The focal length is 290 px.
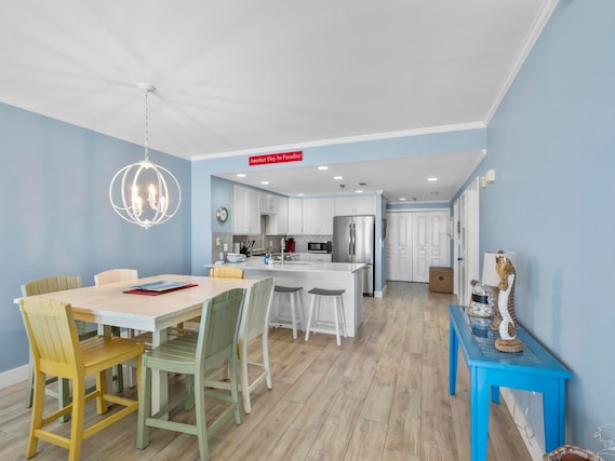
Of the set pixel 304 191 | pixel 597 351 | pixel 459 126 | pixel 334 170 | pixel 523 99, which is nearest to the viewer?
pixel 597 351

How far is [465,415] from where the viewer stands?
2.17 m

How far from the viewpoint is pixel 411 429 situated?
2.02 m

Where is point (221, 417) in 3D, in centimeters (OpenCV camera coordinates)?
(-56, 121, 191)

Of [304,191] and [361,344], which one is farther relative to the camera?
[304,191]

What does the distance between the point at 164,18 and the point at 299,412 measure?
8.95 feet

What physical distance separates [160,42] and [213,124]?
137 centimetres

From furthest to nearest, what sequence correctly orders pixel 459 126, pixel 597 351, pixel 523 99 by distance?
pixel 459 126 → pixel 523 99 → pixel 597 351

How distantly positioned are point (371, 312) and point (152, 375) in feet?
12.5

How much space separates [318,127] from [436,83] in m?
1.34

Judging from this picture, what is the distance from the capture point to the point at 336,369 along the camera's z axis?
2.93 meters

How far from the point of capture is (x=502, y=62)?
2064mm

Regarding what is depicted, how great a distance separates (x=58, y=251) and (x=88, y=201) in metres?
0.61

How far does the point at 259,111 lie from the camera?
290 cm

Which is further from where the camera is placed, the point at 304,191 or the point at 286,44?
the point at 304,191

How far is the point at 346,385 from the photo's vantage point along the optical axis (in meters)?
2.61

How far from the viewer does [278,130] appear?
3.42 meters

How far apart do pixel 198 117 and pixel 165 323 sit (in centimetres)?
215

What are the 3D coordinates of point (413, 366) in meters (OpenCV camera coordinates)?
(1.08, 1.38, 2.98)

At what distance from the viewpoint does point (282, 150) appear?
4037 mm

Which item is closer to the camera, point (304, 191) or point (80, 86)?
point (80, 86)

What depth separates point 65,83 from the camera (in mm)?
2404

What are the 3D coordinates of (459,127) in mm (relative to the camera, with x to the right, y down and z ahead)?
(1659, -1118, 3191)
